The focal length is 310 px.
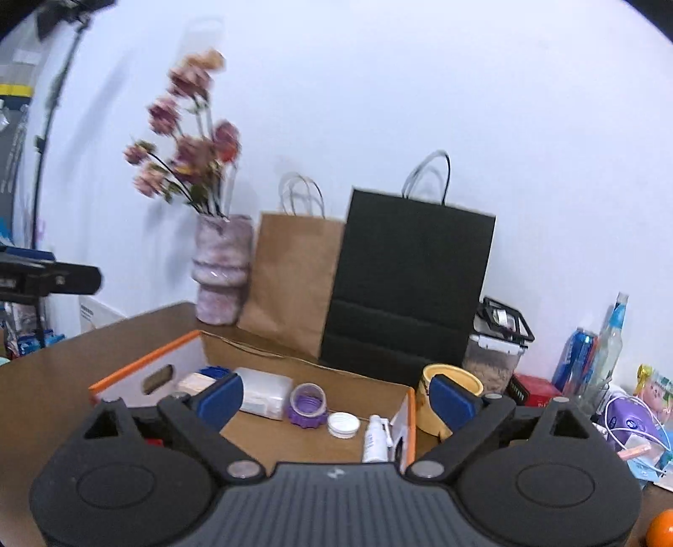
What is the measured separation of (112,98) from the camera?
0.796 m

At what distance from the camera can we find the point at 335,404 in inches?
16.80

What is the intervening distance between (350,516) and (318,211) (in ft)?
2.117

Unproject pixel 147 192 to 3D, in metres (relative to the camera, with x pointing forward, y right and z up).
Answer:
(0.531, -0.392, 0.229)

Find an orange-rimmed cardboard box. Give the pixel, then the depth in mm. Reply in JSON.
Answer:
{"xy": [143, 365], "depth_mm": 334}

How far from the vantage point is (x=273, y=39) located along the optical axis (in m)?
0.582

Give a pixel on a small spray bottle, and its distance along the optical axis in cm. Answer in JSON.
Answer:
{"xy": [374, 438], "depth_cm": 34.9}

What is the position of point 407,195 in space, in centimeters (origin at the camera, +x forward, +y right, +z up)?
(58.0, 13.7, 21.3)

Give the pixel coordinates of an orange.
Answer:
(661, 532)

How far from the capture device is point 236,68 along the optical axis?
630mm

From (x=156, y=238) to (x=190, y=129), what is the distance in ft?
1.113

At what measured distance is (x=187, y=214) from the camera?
76.2 cm

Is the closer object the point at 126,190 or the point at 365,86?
the point at 365,86

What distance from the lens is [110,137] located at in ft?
2.704

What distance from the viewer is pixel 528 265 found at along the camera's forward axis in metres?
0.533

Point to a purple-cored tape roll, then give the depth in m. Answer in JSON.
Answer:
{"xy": [309, 405], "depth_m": 0.393}

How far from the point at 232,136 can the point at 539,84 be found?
0.632 meters

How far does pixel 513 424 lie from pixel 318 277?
0.535 m

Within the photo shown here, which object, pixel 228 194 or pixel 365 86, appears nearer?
pixel 365 86

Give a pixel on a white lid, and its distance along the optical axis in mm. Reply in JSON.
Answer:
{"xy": [343, 424], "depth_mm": 383}

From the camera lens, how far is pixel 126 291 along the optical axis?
915mm

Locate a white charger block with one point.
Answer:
[194,383]

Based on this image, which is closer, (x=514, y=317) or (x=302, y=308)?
(x=514, y=317)
